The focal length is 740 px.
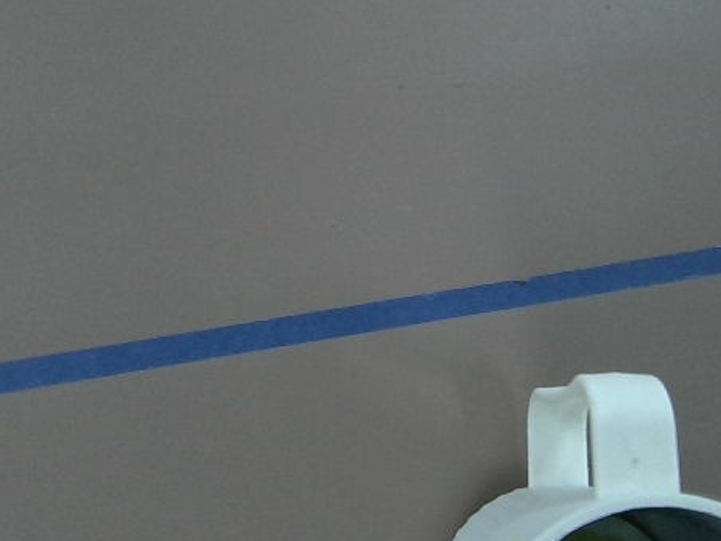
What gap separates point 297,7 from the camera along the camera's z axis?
27.8 cm

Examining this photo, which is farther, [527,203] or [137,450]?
[527,203]

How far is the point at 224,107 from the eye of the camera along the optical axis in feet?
0.879

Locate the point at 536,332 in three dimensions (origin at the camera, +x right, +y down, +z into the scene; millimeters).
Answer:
(61, 21, 253)

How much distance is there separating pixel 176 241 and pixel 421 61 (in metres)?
0.110

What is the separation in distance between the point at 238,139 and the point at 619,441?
0.549ft

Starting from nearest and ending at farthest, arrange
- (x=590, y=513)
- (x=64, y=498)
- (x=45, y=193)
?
(x=590, y=513)
(x=64, y=498)
(x=45, y=193)

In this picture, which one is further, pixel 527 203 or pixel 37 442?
pixel 527 203

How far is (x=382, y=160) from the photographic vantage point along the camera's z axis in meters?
0.265

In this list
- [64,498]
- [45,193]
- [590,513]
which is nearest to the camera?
[590,513]

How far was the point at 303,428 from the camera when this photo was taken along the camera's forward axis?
0.796 feet

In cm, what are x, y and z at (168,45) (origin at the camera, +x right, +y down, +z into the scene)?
(-6.8, -8.0, 27.3)

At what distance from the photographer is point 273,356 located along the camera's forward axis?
24.8cm

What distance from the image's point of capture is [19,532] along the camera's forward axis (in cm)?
23.3

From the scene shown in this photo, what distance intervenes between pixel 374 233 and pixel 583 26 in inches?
4.53

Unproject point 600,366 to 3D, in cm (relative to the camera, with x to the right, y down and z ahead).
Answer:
(8.3, 3.3, 25.1)

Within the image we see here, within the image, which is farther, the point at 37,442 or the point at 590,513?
the point at 37,442

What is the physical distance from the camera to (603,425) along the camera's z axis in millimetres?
161

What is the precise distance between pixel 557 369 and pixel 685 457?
0.172 feet

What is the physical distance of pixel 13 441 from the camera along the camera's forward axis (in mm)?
239

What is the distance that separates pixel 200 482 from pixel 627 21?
0.748 ft

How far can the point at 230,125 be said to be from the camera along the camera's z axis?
0.266 m
